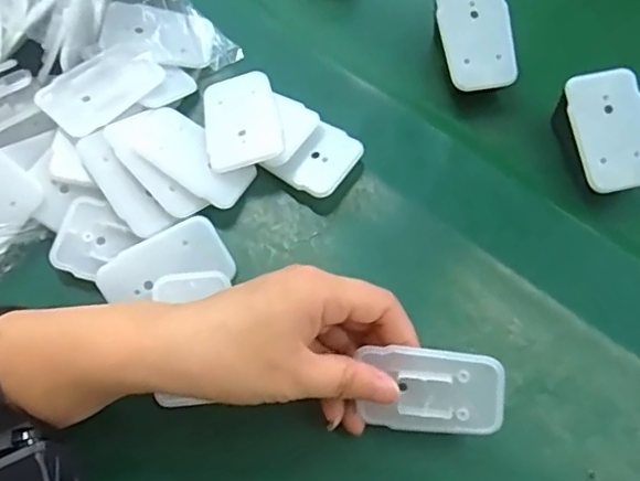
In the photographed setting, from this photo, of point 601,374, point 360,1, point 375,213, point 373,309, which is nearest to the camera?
point 373,309

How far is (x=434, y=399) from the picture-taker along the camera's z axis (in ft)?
0.981

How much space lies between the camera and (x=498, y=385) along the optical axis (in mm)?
286

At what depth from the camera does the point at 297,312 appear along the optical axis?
0.270 m

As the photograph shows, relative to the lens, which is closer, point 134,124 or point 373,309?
point 373,309

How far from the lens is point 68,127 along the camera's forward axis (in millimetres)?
355

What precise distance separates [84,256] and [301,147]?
138 millimetres

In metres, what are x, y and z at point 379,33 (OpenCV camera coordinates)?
(0.041, -0.142, 0.426)

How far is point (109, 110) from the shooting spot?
362 mm

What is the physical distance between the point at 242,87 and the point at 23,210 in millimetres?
145

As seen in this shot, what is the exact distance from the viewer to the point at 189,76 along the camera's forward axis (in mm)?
391

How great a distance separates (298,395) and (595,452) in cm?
16.3

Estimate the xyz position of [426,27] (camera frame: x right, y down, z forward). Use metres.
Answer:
(0.072, -0.145, 0.421)

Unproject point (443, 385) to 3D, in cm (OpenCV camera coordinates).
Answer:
(5.8, 6.8, 29.0)

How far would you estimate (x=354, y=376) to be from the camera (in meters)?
0.287

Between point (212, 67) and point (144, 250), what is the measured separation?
0.436 ft

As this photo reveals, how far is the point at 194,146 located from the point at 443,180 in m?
0.152

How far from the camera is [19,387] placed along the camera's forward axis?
0.265m

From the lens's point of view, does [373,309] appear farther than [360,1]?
No

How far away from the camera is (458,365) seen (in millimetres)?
288

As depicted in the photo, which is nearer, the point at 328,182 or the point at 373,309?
the point at 373,309

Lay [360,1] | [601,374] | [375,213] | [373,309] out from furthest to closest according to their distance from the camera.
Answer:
1. [360,1]
2. [375,213]
3. [601,374]
4. [373,309]

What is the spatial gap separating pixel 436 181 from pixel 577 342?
0.123 meters
